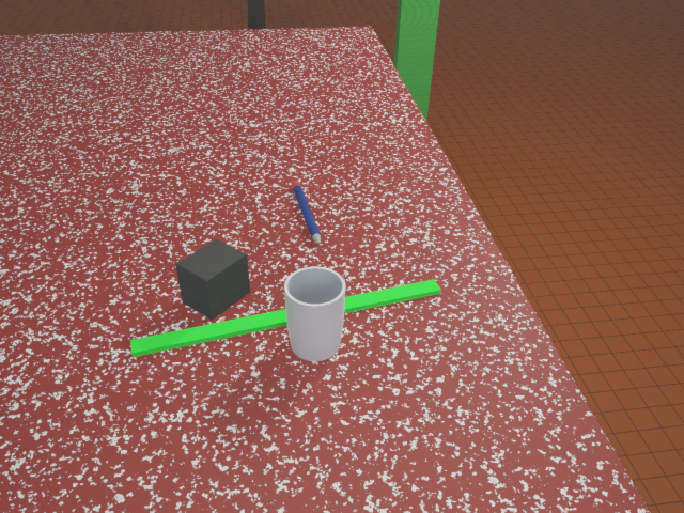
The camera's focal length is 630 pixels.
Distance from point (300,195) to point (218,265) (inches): 7.3
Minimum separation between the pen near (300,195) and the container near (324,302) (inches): 4.3
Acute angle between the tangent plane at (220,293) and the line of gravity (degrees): 0
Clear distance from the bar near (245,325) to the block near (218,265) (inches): 0.3
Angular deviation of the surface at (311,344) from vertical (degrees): 4
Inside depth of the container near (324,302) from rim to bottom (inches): 2.4
